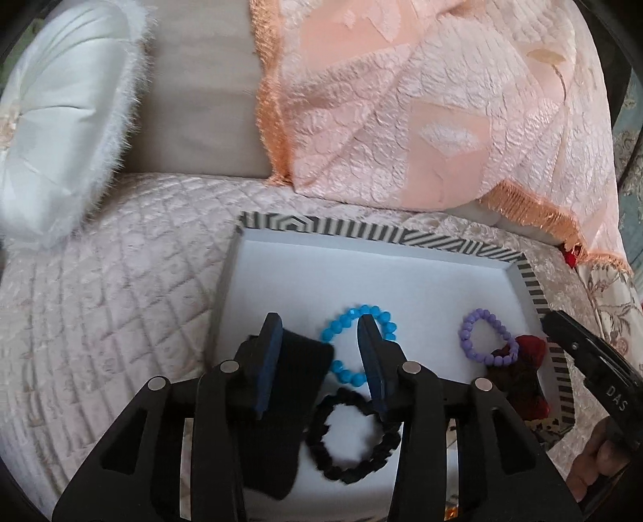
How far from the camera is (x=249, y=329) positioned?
17.2 centimetres

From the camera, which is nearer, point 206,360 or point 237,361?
point 237,361

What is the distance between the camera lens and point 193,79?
219 mm

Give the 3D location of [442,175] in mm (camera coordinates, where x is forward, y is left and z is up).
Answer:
(255, -147, 104)

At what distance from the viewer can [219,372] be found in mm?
76

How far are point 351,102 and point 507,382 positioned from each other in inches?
11.80

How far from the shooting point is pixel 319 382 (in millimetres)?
132

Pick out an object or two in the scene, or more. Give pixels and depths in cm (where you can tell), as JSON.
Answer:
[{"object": "blue bracelet", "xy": [346, 321]}, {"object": "striped tray", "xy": [402, 237], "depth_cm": 21.9}, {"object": "black fabric strip", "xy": [289, 402], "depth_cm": 11.8}, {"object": "black bracelet", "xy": [354, 438]}]

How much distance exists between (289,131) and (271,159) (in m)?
0.043

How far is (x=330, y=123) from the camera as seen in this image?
0.237m

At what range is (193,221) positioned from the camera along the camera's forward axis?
0.787ft

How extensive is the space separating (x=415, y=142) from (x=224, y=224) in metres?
0.229

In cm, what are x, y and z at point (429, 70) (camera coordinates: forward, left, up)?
(19.0, -12.2, 21.3)

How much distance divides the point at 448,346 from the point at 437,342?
1.2 cm

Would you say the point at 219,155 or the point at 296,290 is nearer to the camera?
the point at 296,290

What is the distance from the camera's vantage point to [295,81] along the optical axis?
0.190m

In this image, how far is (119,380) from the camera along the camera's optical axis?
0.129 meters

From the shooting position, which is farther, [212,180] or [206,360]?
[212,180]
